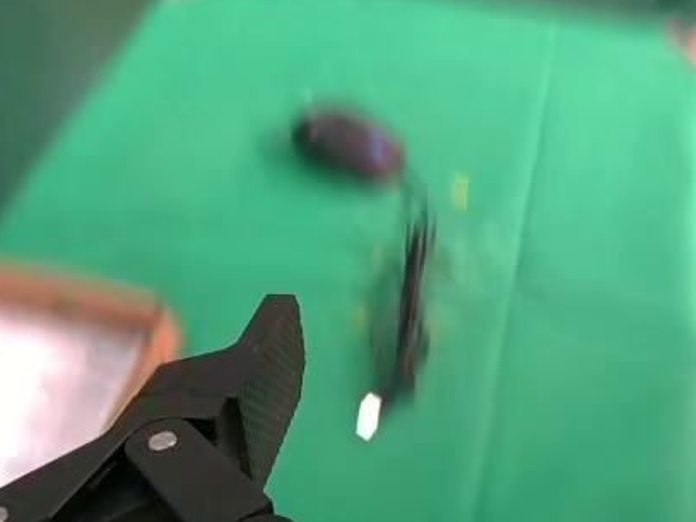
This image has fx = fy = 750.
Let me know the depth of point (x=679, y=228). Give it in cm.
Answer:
Close to 59.3 centimetres.
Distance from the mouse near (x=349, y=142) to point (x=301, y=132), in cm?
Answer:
Looks like 4.8 centimetres.
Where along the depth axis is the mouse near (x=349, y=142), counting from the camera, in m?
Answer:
Somewhere near 0.648 metres.
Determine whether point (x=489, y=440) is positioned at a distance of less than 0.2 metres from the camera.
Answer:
No.
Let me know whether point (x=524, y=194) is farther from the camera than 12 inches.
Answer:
Yes.
